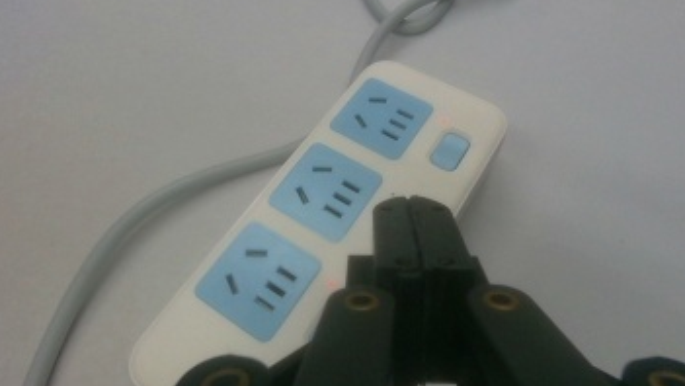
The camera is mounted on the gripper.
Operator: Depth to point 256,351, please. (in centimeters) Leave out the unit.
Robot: 14.0
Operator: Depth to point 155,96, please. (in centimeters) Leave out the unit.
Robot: 23.4
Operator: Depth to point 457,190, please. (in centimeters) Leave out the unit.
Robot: 16.3
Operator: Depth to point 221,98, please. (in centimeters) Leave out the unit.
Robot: 23.1
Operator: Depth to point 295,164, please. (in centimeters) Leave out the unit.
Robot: 17.3
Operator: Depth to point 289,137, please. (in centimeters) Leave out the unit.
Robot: 21.6
